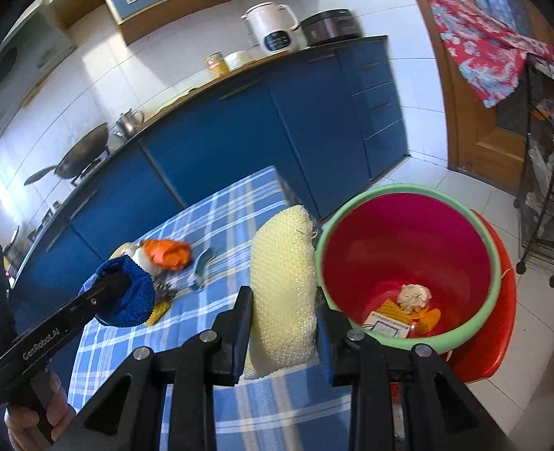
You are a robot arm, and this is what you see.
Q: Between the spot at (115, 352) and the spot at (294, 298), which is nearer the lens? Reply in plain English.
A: Of the spot at (115, 352) and the spot at (294, 298), the one nearer the lens is the spot at (294, 298).
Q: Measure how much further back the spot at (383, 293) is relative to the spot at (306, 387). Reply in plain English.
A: The difference in camera distance, the spot at (383, 293) minus the spot at (306, 387), is 275 mm.
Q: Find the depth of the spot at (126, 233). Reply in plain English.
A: The spot at (126, 233) is at a depth of 671 mm.
